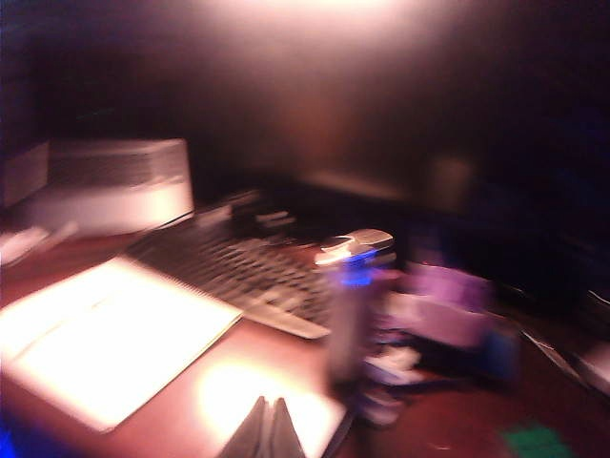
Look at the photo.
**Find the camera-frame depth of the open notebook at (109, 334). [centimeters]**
Approximately 62.9 centimeters.

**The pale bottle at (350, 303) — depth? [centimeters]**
Approximately 53.2 centimeters.

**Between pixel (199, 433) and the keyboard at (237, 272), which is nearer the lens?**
Pixel (199, 433).

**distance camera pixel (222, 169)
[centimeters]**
Approximately 98.1 centimeters.

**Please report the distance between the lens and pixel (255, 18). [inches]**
Approximately 30.2 inches.

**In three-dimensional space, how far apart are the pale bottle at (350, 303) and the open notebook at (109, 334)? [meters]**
Approximately 0.359 meters.

